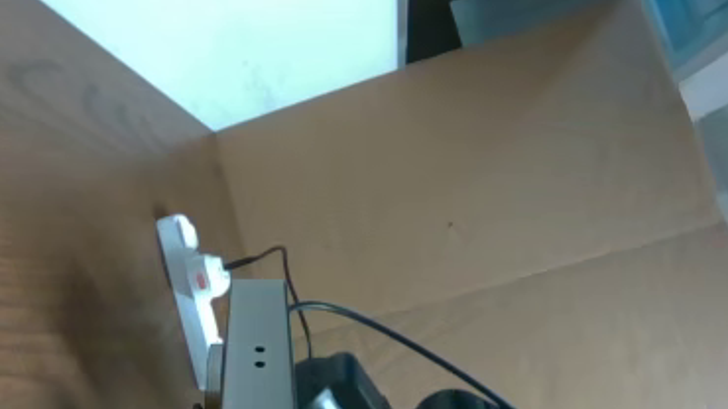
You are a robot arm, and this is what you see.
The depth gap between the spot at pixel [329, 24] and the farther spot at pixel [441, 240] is 0.24 m.
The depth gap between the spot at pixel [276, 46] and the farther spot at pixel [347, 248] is 0.24 m.
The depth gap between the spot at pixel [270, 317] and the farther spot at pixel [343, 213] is 1.03 m.
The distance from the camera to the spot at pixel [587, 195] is 1.10 m.
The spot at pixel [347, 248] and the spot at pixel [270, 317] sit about 1.02 m from each other.
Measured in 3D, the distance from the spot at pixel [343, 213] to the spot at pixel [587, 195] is 0.40 m.
